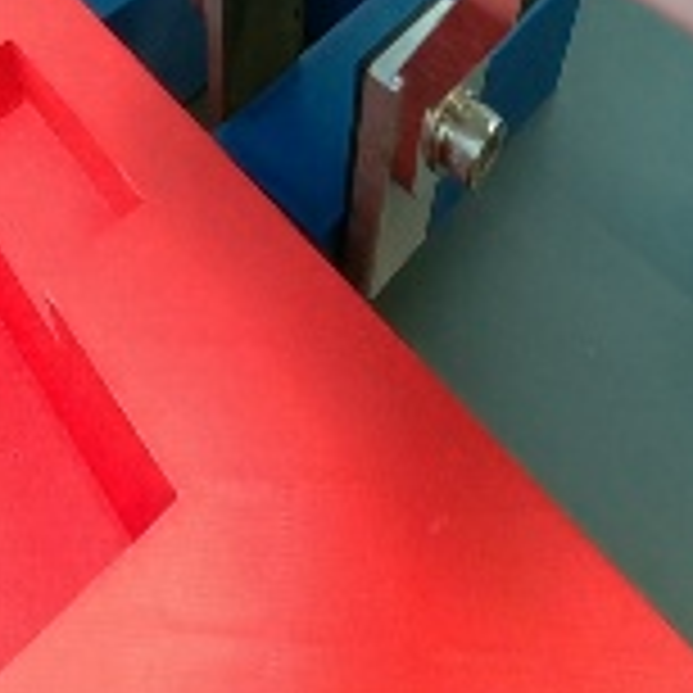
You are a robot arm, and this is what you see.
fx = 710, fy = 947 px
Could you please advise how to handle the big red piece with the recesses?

Hold it by its solid outer edges with a steady, even grip, and avoid scraping its surface.

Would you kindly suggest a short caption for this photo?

Red recessed panel beside blue parts

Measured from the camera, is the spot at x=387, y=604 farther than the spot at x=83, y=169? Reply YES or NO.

NO.

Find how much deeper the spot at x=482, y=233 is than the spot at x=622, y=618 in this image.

Approximately 10.0 cm.

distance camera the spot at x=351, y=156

Approximately 13.9 cm.

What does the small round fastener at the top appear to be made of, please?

It appears to be made of shiny metal.

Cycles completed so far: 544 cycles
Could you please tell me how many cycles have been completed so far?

So far, 544 cycles have been completed.

